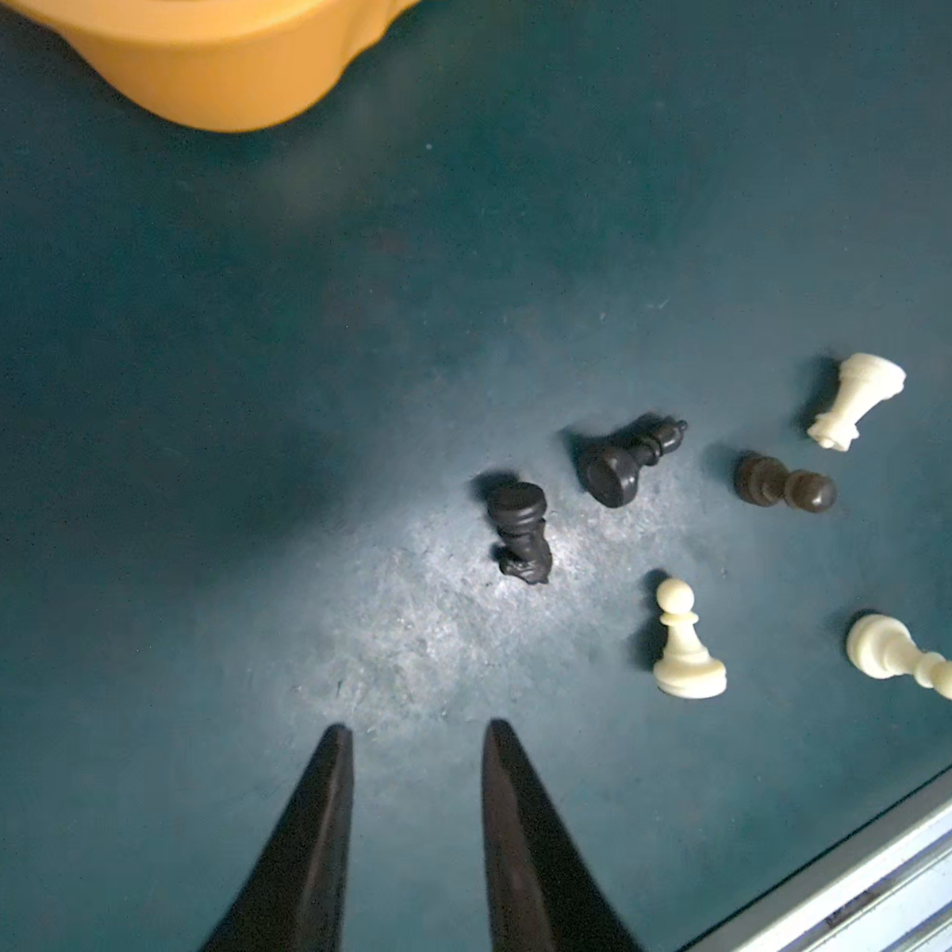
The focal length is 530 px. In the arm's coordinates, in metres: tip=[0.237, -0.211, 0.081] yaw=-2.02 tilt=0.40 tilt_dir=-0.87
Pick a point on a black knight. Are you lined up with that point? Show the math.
Black knight: pixel (521, 531)
Spot straight below the gripper: (377, 614)
Gap right in the image: about 0.041 m
Gap up in the image: about 0.025 m
Image right, in the arm's axes = (cos(yaw), sin(yaw)) = (cos(-2.02), sin(-2.02)) = (-0.434, -0.901)
Image up, in the arm's axes = (-sin(yaw), cos(yaw)) = (0.901, -0.434)
Move = gap right * image right + gap up * image up = 0.041 * (-0.434, -0.901) + 0.025 * (0.901, -0.434) = (0.005, -0.048) m
Goal = tip + move = (0.237, -0.211) + (0.005, -0.048) = (0.242, -0.259) m
Distance to move = sqrt(0.005^2 + (-0.048)^2) = 0.048 m
Lined up (within 0.02 m)? 0.048 >= 0.02, so no
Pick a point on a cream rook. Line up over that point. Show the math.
Cream rook: pixel (857, 399)
Spot straight below the gripper: (377, 614)
Gap right in the image: about 0.154 m
Gap up in the image: about 0.061 m
Image right, in the arm's axes = (cos(yaw), sin(yaw)) = (cos(-2.02), sin(-2.02)) = (-0.434, -0.901)
Image up, in the arm's axes = (-sin(yaw), cos(yaw)) = (0.901, -0.434)
Move = gap right * image right + gap up * image up = 0.154 * (-0.434, -0.901) + 0.061 * (0.901, -0.434) = (-0.012, -0.165) m
Goal = tip + move = (0.237, -0.211) + (-0.012, -0.165) = (0.225, -0.376) m
Distance to move = sqrt((-0.012)^2 + (-0.165)^2) = 0.165 m
Lined up before the move (within 0.02 m)? 0.165 >= 0.02, so no
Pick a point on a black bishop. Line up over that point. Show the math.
Black bishop: pixel (625, 461)
Spot straight below the gripper: (377, 614)
Gap right in the image: about 0.071 m
Gap up in the image: about 0.044 m
Image right, in the arm's axes = (cos(yaw), sin(yaw)) = (cos(-2.02), sin(-2.02)) = (-0.434, -0.901)
Image up, in the arm's axes = (-sin(yaw), cos(yaw)) = (0.901, -0.434)
Move = gap right * image right + gap up * image up = 0.071 * (-0.434, -0.901) + 0.044 * (0.901, -0.434) = (0.009, -0.083) m
Goal = tip + move = (0.237, -0.211) + (0.009, -0.083) = (0.246, -0.294) m
Distance to move = sqrt(0.009^2 + (-0.083)^2) = 0.083 m
Lined up before the move (within 0.02 m)? 0.083 >= 0.02, so no
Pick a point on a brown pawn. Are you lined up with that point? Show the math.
Brown pawn: pixel (782, 486)
Spot straight below the gripper: (377, 614)
Gap right in the image: about 0.126 m
Gap up in the image: about 0.035 m
Image right, in the arm's axes = (cos(yaw), sin(yaw)) = (cos(-2.02), sin(-2.02)) = (-0.434, -0.901)
Image up, in the arm's axes = (-sin(yaw), cos(yaw)) = (0.901, -0.434)
Move = gap right * image right + gap up * image up = 0.126 * (-0.434, -0.901) + 0.035 * (0.901, -0.434) = (-0.023, -0.129) m
Goal = tip + move = (0.237, -0.211) + (-0.023, -0.129) = (0.214, -0.340) m
Distance to move = sqrt((-0.023)^2 + (-0.129)^2) = 0.131 m
Lined up (within 0.02 m)? 0.131 >= 0.02, so no
